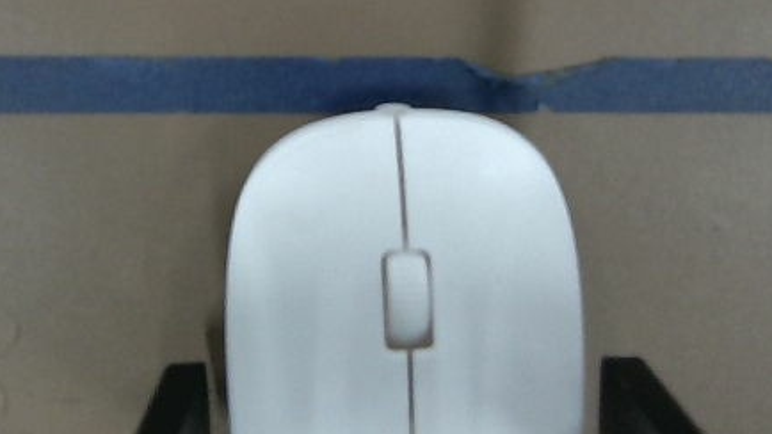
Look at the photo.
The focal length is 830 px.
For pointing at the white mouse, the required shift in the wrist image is up.
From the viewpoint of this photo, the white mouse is 13 centimeters away.
